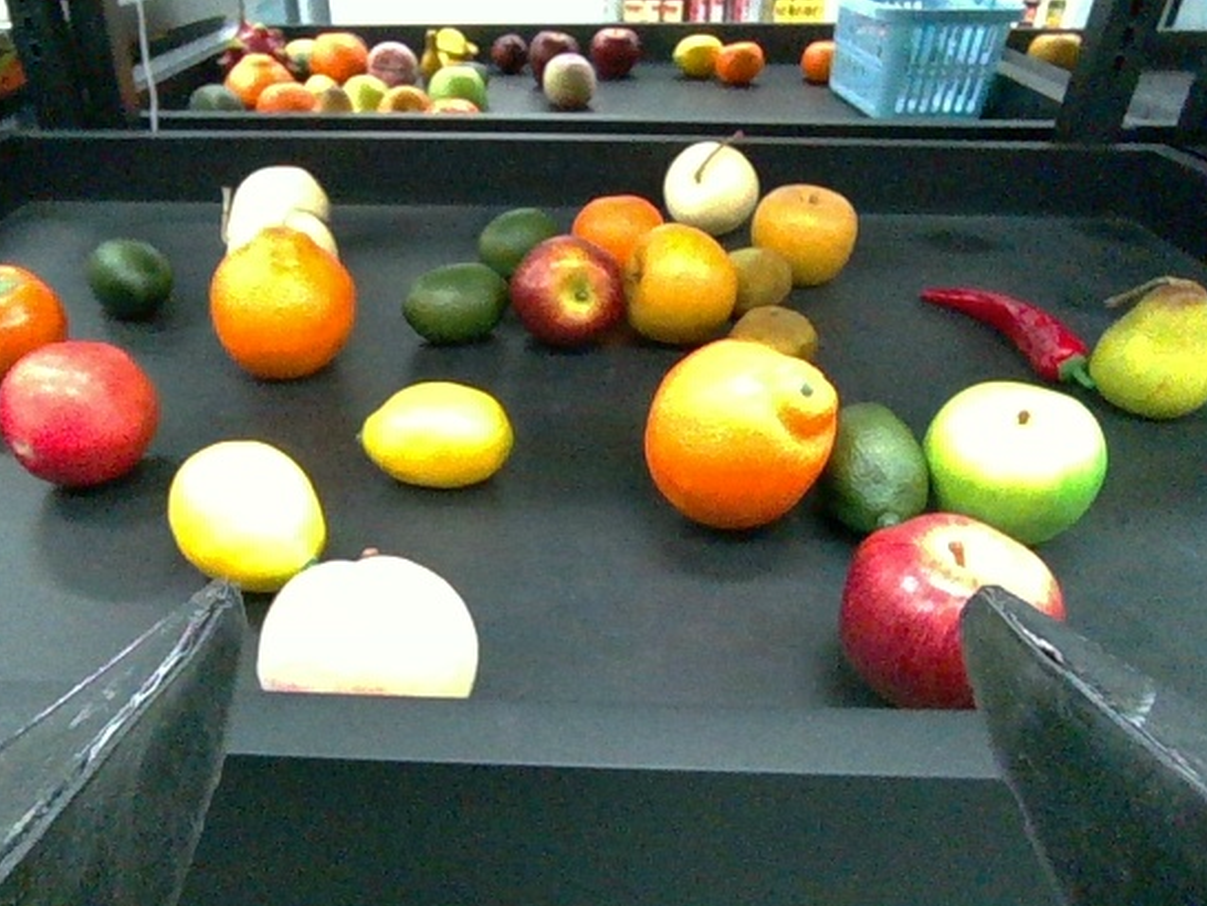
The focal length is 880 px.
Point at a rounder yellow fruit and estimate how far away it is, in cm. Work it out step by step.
Position in the image: (244, 515)
Endpoints: (188, 558), (304, 470)
Size in pixels = sqrt((304 - 188)^2 + (558 - 470)^2) = 146 px
Physical size ≈ 6.9 cm
Depth = focal length * physical size / size in pixels = 880 * 6.9 / 146 = 41.6 cm
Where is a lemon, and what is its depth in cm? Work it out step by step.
Position in the image: (436, 436)
Endpoints: (359, 436), (513, 436)
Size in pixels = 513 - 359 = 154 px
Physical size ≈ 8.9 cm
Depth = focal length * physical size / size in pixels = 880 * 8.9 / 154 = 50.9 cm
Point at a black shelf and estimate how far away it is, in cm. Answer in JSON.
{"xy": [547, 586], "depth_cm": 43.4}
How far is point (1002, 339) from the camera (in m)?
0.67
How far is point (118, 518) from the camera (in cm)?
47.8
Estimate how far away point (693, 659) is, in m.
0.39
